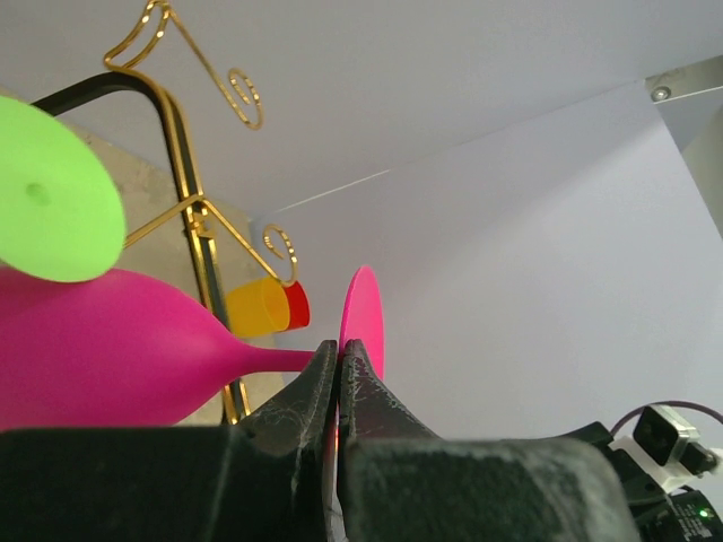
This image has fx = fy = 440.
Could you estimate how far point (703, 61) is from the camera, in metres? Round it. 0.92
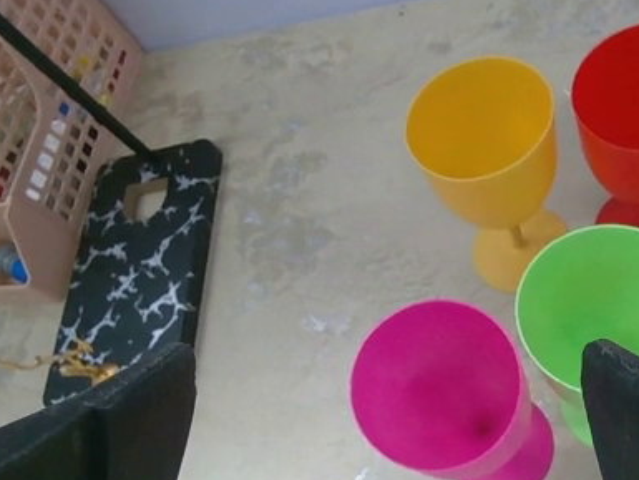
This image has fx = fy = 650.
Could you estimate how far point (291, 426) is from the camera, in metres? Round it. 0.50
